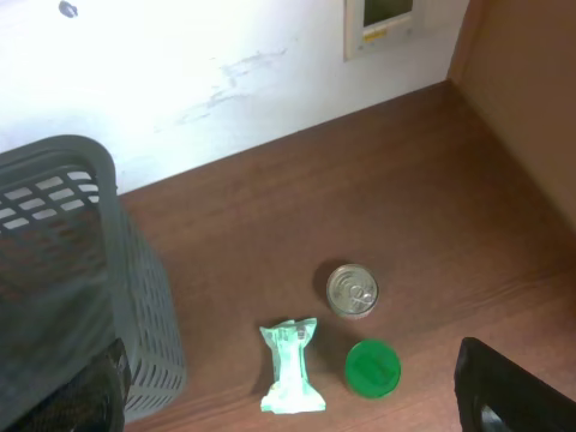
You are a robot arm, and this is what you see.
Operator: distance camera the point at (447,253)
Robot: 0.601 meters
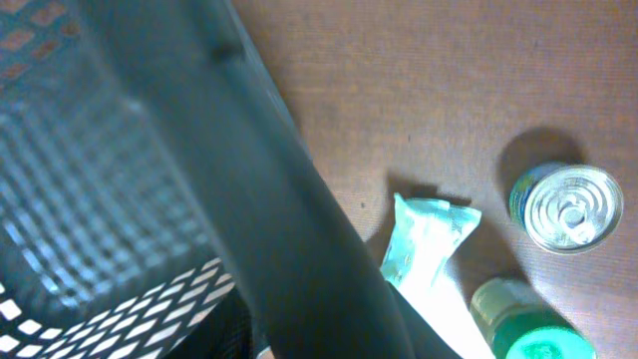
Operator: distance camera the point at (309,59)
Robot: 0.304 meters
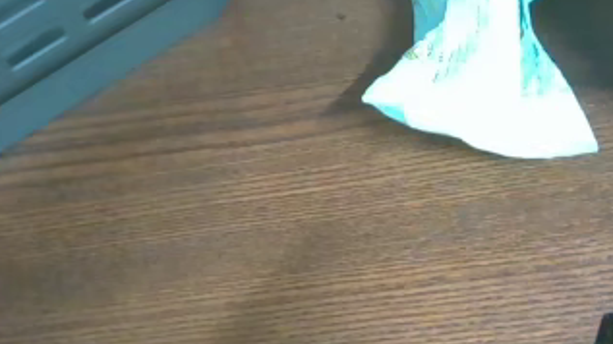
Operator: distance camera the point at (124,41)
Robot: 0.285 meters
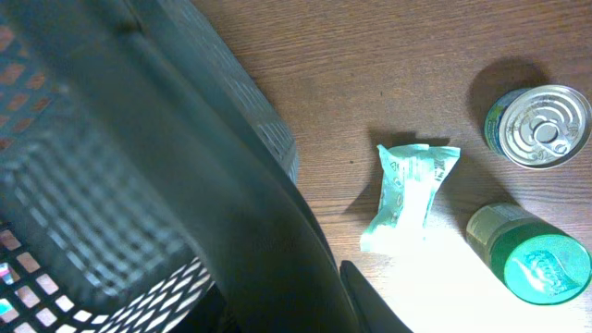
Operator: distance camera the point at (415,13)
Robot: 0.292 meters
